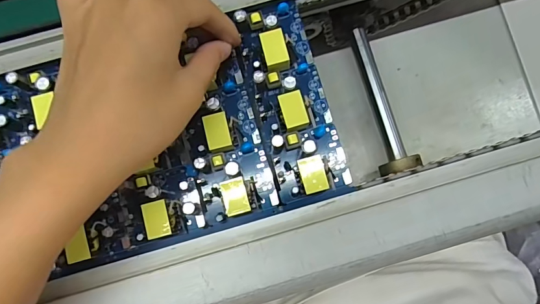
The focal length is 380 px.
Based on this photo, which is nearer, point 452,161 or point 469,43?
point 452,161

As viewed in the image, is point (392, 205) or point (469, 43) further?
point (469, 43)

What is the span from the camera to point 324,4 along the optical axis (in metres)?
0.270

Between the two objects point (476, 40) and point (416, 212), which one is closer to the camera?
point (416, 212)

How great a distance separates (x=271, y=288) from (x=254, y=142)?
0.091 meters

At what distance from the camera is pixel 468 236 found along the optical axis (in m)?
0.224

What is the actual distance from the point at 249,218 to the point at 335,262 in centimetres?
5.9

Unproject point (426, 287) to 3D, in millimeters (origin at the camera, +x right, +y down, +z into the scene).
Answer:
(147, 128, 348)

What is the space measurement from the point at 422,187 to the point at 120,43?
7.31 inches

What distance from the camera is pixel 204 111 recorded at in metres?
0.232

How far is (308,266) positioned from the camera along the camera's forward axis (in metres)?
0.220

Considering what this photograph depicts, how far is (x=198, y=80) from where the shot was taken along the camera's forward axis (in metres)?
0.201

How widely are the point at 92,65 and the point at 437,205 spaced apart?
20.3 centimetres

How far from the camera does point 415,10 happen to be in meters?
0.341

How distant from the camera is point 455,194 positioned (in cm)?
22.7

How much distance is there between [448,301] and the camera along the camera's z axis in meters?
0.340

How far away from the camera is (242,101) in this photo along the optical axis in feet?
0.820

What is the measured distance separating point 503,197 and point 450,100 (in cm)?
15.5

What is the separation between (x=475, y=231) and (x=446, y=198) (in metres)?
0.026

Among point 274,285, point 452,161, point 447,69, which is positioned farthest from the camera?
point 447,69

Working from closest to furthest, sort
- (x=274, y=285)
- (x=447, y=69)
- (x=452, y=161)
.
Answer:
(x=274, y=285)
(x=452, y=161)
(x=447, y=69)

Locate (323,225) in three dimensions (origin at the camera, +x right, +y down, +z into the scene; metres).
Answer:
(0.032, 0.044, 0.225)

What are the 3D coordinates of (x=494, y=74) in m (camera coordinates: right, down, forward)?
(0.214, -0.074, 0.364)
